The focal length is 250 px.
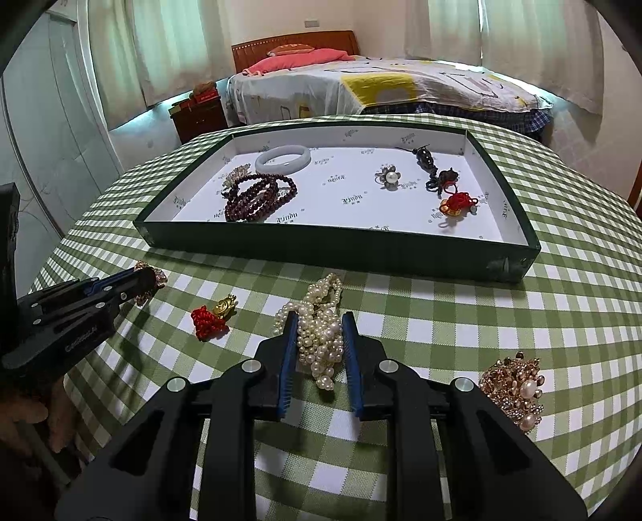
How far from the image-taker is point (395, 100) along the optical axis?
0.525m

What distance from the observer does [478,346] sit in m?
0.112

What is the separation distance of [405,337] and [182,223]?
0.173 metres

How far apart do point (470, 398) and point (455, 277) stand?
0.104 metres

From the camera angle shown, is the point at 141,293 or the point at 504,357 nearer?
the point at 504,357

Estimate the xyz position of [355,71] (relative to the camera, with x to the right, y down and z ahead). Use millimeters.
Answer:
(102, -558, 578)

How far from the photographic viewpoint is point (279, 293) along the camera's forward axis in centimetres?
15.7

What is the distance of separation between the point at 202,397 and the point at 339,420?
0.068 meters

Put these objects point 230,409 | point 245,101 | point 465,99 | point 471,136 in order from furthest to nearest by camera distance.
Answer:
1. point 245,101
2. point 465,99
3. point 471,136
4. point 230,409

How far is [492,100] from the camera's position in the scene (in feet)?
2.117

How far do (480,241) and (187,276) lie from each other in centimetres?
20.6

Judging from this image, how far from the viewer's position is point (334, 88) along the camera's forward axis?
0.491 meters

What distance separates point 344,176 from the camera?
0.245 m

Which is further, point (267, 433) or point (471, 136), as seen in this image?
point (471, 136)

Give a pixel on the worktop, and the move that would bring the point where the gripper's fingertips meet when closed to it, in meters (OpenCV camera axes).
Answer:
(522, 313), offset (0.128, -0.001, -0.012)

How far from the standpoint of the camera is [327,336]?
111 millimetres

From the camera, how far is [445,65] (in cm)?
114.6

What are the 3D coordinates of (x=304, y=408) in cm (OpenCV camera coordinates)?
(-0.8, 7.4, 10.6)

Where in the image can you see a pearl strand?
(319, 341)
